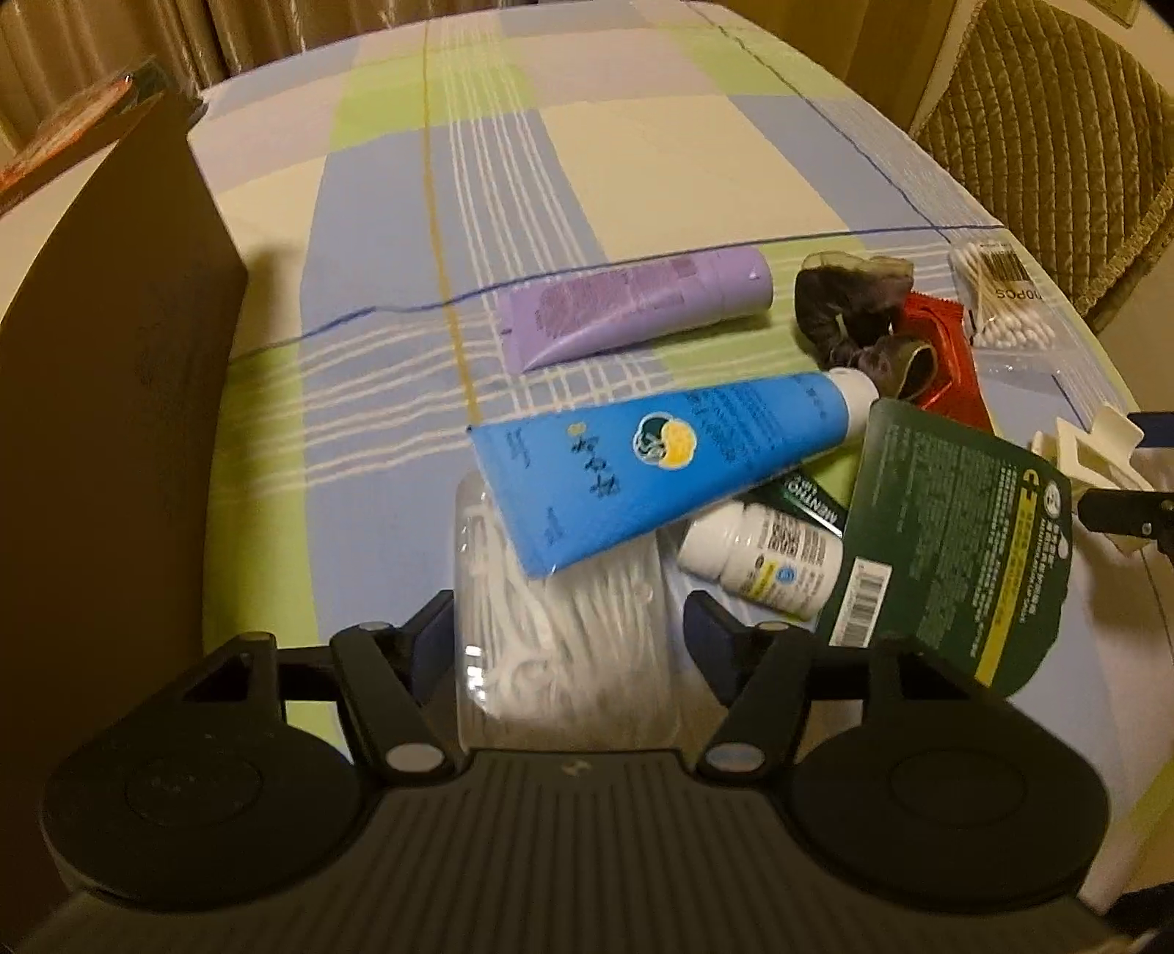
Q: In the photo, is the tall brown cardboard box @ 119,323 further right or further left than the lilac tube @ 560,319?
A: left
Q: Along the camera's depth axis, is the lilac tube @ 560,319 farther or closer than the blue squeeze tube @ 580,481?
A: farther
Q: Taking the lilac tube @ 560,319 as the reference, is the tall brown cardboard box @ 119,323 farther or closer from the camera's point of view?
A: closer
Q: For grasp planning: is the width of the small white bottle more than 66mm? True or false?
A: false
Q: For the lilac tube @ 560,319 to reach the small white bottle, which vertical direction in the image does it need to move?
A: down
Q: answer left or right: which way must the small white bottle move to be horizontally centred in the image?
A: left
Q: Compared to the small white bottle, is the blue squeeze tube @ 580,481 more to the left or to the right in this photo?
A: left
